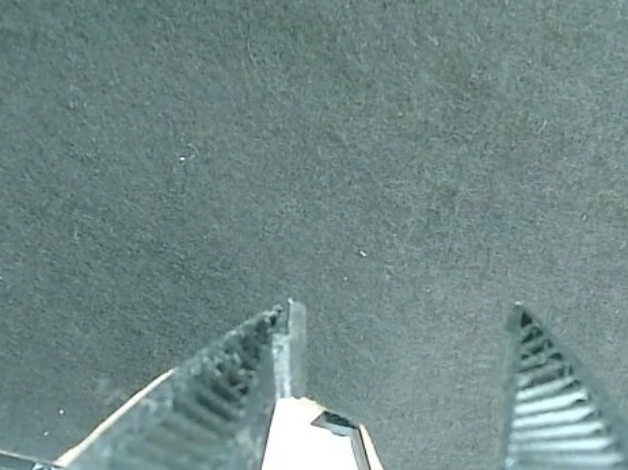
The spot at pixel (40, 61) and the black felt-like cloth seen at (436, 113) sit about 12.3 cm from each other.
The camera is separated from the black felt-like cloth seen at (436, 113) by 19.3 cm.
Between the spot at pixel (531, 42) and the spot at pixel (54, 377), the one more in the foreground is the spot at pixel (531, 42).
From the viewpoint of this photo, the spot at pixel (480, 369) is 22.0 cm away.
